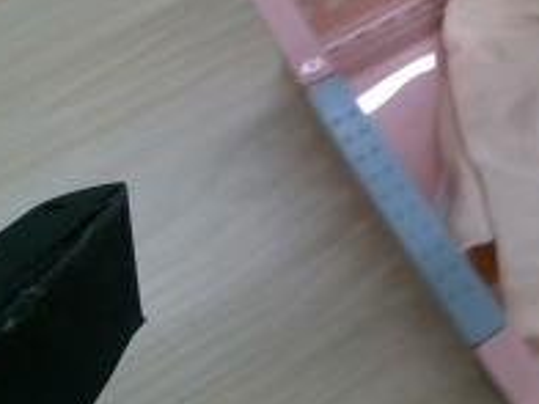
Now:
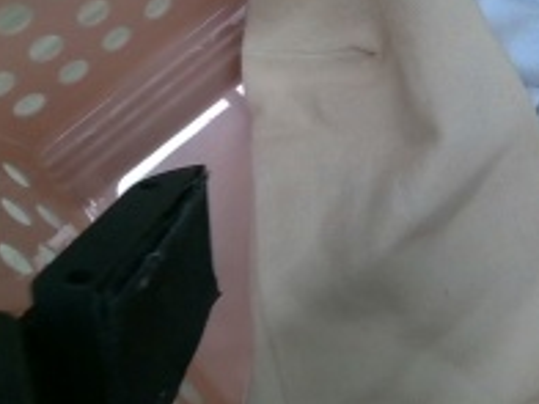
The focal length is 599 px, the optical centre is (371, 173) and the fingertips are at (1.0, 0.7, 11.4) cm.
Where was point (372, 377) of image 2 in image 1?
out of view
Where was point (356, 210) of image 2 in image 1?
[536, 102]
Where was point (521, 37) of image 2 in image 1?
out of view
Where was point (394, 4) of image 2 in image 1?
out of view
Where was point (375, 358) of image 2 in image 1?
out of view
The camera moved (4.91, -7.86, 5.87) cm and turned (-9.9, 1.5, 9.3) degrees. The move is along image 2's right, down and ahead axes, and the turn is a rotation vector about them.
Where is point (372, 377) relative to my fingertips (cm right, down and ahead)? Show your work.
In image 1: out of view, so can't triangulate
Depth ≈ 13.4 cm
Right of the camera = (x - centre x) · depth / focal length = (372 - 371) · 13.4 / 599 = 0.0 cm
Down from the camera = (y - centre y) · depth / focal length = (377 - 173) · 13.4 / 599 = 4.6 cm
From the fingertips = (right, down, depth) - fingertips = (0.0, 4.6, 13.4) - (1.0, 0.7, 11.4) = (-1.0, 3.9, 2.0) cm
Between the fingers? no
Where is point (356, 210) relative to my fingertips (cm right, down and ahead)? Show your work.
In image 1: (536, 102)
Lens distortion: small
Without the rotation = (536, 102) rotated by (9.9, -1.5, -9.3) degrees = (503, -31)
Parallax in y = -31 - 210 = -241 px
Pixels from centre = -31 - 173 = -204 px
Depth = (focal length · move down - pixels from centre · move ahead) / parallax = (599 · (-7.86) - (-204) · 5.87) / (-241) = (-4708.14 - (-1197.48)) / (-241) = -3510.66 / (-241) = 14.6 cm
Right of the camera = (x - centre x) · depth / focal length = (356 - 371) · 14.6 / 599 = -0.4 cm
Down from the camera = (y - centre y) · depth / focal length = (210 - 173) · 14.6 / 599 = 0.9 cm
From the fingertips = (right, down, depth) - fingertips = (-0.4, 0.9, 14.6) - (1.0, 0.7, 11.4) = (-1.4, 0.2, 3.2) cm
Between the fingers? no
